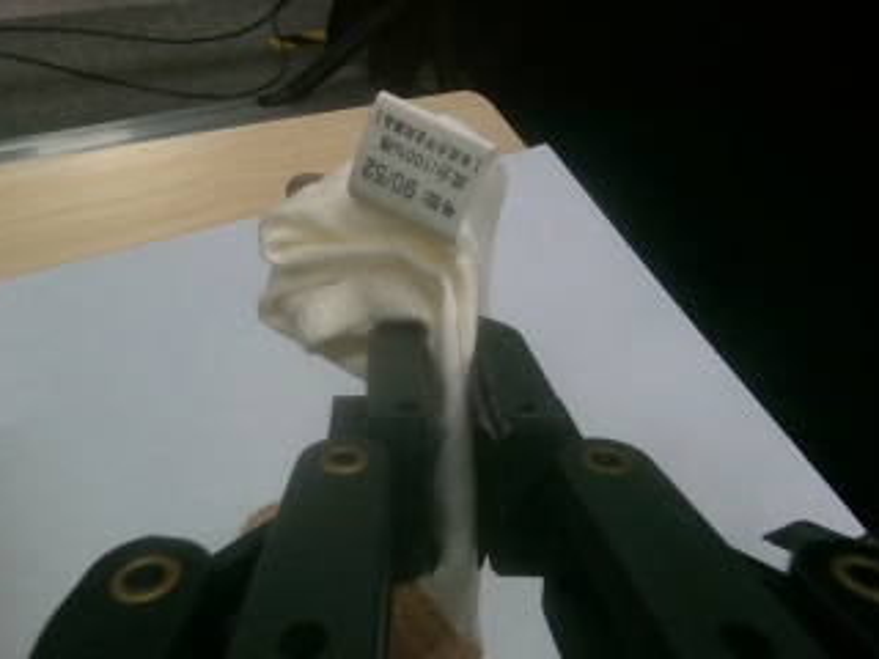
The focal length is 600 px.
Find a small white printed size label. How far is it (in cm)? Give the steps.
Location: (421, 166)
Endpoints: (361, 138), (479, 191)
Apparent size = sqrt((479 - 361)^2 + (191 - 138)^2) = 129 px
Physical size: about 2.3 cm
Distance = focal length * physical size / apparent size = 600 * 2.3 / 129 = 10.7 cm
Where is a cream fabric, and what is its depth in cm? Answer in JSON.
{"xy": [380, 281], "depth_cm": 10.9}
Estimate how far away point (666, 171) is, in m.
0.975
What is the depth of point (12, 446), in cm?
30.0
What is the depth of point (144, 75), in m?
1.373
